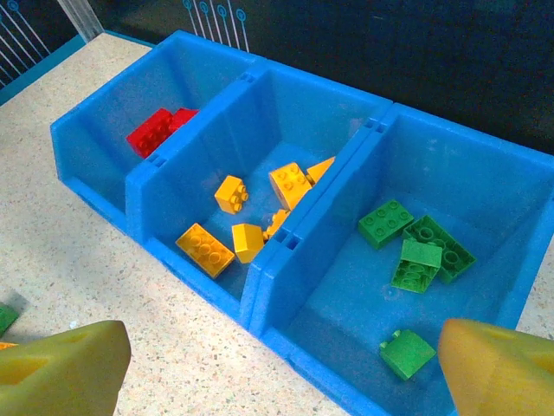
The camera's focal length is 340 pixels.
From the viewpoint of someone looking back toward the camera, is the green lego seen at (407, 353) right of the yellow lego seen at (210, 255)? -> No.
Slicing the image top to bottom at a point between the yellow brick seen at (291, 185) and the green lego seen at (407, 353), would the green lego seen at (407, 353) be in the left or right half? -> Right.
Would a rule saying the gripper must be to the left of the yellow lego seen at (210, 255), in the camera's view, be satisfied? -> No.
